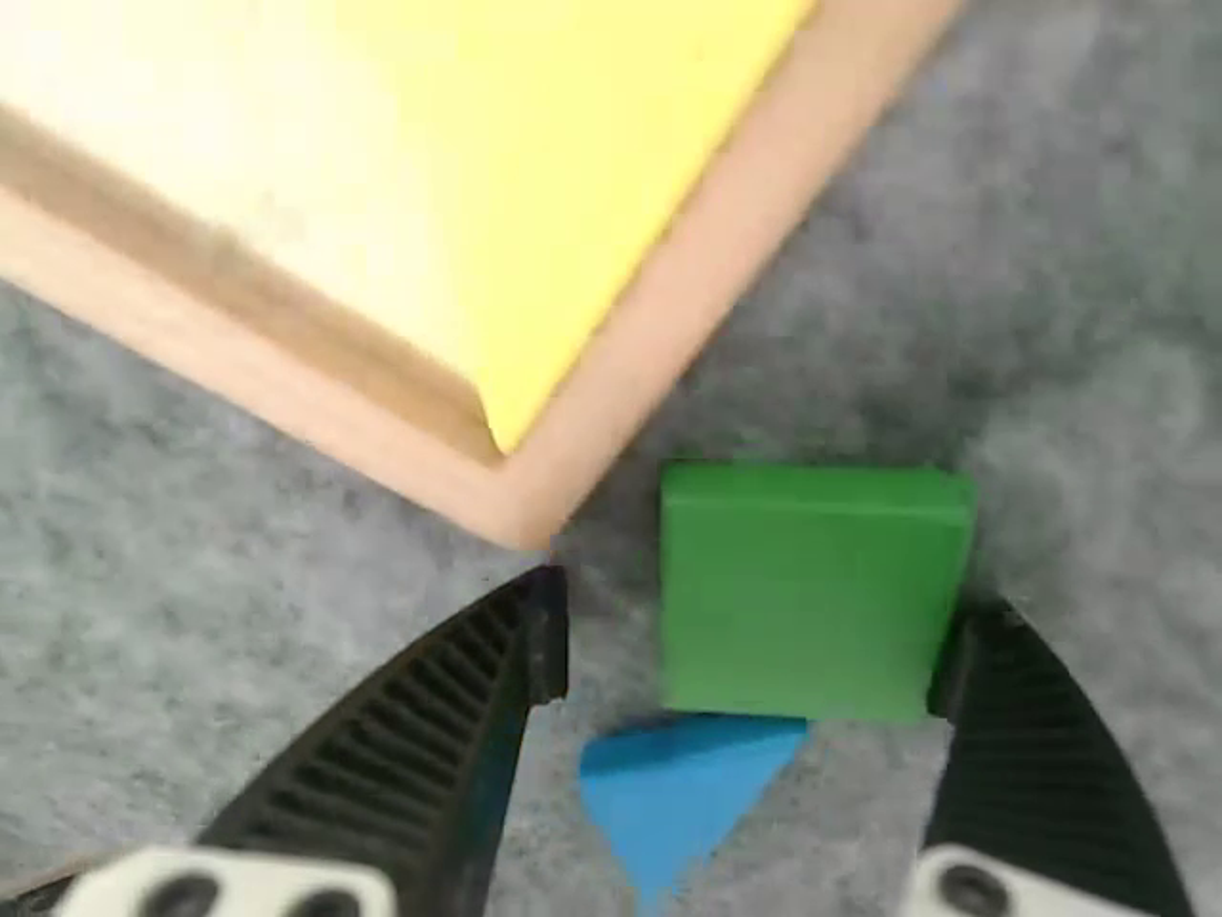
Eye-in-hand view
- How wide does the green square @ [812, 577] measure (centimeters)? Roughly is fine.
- About 4 centimeters
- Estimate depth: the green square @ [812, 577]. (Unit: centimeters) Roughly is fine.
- About 10 centimeters
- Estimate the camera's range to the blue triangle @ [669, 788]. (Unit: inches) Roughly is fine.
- About 5 inches
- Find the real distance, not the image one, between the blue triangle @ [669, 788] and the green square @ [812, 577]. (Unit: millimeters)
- About 42 millimeters
